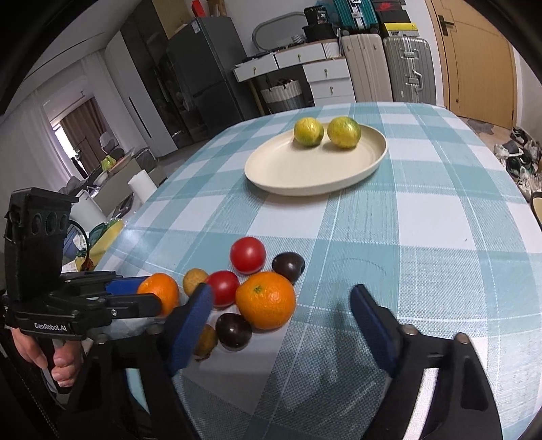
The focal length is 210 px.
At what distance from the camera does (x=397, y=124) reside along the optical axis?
0.323 metres

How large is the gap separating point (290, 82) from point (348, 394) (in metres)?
2.105

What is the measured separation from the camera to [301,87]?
1.675 m

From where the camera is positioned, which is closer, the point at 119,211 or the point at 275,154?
the point at 275,154

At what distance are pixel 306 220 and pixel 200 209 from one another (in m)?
0.174

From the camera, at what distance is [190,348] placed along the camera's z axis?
0.078 meters

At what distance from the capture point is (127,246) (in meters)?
0.306

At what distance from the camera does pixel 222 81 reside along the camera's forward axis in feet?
5.251

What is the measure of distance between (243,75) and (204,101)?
1.976 ft

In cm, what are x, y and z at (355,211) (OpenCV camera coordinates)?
(7.7, -2.4, 20.5)

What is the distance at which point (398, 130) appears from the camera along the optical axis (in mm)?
306

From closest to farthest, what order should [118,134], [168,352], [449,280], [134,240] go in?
[168,352] < [449,280] < [134,240] < [118,134]

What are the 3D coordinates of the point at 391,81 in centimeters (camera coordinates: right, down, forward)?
(96.7, -133.6, 125.7)

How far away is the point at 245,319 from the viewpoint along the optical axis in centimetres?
13.8

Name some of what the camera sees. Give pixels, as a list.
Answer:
- wooden door (474, 58)

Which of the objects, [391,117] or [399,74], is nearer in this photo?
[391,117]

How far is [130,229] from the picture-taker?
34.8cm

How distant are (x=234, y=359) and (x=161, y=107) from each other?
328.1 centimetres
